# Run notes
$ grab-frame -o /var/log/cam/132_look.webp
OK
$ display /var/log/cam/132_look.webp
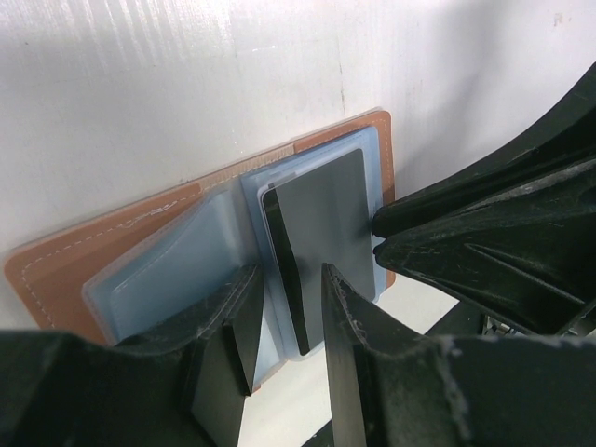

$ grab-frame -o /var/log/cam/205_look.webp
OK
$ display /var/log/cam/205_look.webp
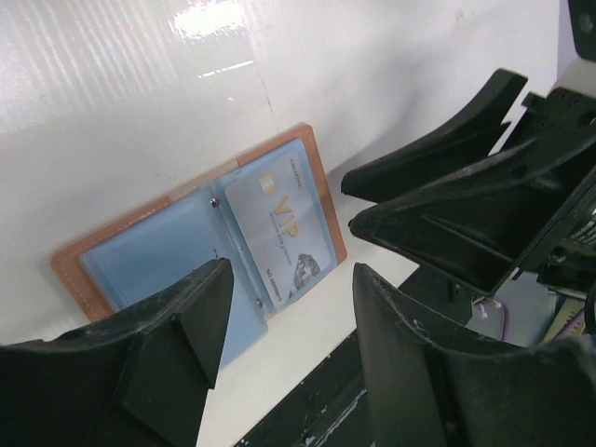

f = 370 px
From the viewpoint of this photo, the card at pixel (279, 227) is 22.3 centimeters away.
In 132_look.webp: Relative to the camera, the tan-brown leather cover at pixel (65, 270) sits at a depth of 10.6 centimeters.
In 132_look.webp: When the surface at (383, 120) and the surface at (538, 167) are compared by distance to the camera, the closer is the surface at (538, 167).
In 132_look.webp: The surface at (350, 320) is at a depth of 8.5 centimeters.
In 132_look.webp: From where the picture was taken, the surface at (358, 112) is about 16.6 centimeters away.
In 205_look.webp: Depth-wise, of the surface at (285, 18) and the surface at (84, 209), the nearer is the surface at (84, 209).
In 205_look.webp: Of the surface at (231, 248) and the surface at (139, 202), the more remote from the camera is the surface at (231, 248).
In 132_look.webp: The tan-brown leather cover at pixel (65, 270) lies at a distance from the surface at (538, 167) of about 17.7 centimeters.
